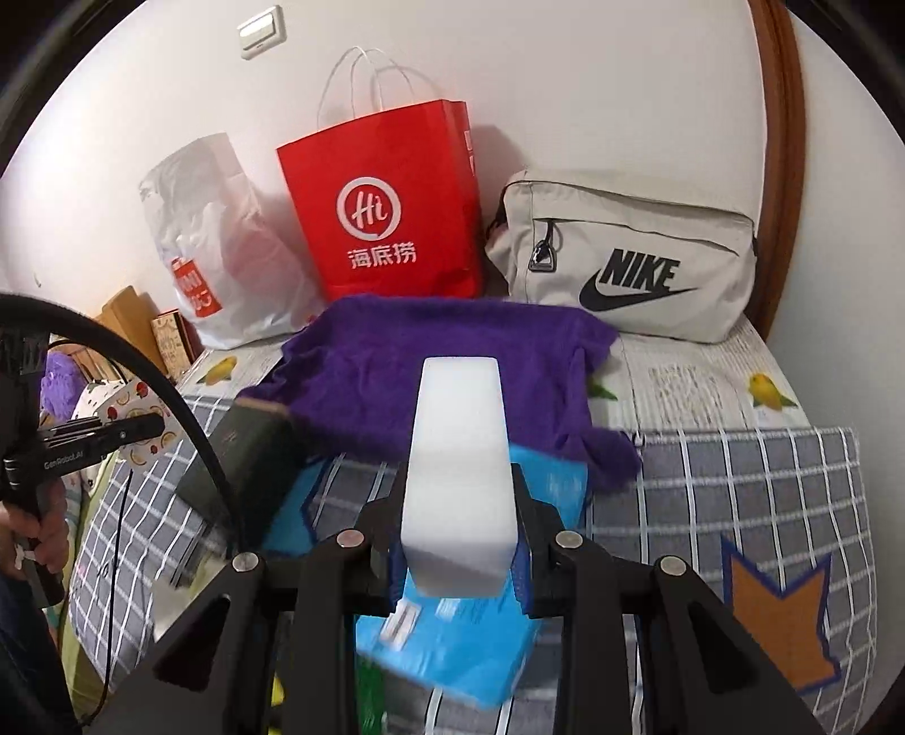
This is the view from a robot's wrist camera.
1. Measured from the camera, is the beige zip bag at [622, 254] farther or closer than the white foam block at [461, 407]?
Farther
2. If the crumpled purple towel at [377, 367] were slid to the beige zip bag at [622, 254], which way would it move in the image, down or up?
Up
3. For grasp planning: is the width of the white foam block at [461, 407] more than 2 inches? Yes or no?
No
4. To get the beige zip bag at [622, 254] to the white foam block at [461, 407], which way does it have to go in the frame: down or up?
Down
5. Left or right: which way does the beige zip bag at [622, 254] travel to reach the white foam block at [461, 407] in this shot?
Left
6. is the crumpled purple towel at [377, 367] closer to the camera than the white foam block at [461, 407] or farther? one word please
Farther
7. The beige zip bag at [622, 254] is fixed in place; which horizontal direction should the crumpled purple towel at [377, 367] be shifted to reach it?
Right
